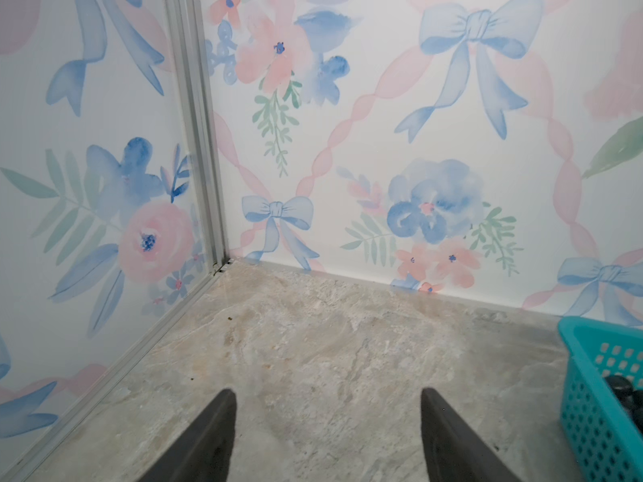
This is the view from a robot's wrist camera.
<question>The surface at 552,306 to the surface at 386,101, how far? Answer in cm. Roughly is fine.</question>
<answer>Somewhere around 44 cm.</answer>
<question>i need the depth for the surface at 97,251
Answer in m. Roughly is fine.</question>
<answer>Approximately 0.35 m.</answer>
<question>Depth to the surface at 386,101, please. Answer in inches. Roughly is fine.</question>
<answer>It's 16 in away.</answer>
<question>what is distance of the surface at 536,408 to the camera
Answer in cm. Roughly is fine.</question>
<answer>That's 30 cm.</answer>
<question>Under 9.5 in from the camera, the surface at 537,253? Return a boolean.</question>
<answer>false</answer>
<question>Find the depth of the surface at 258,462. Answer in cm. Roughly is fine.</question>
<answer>Around 25 cm.</answer>
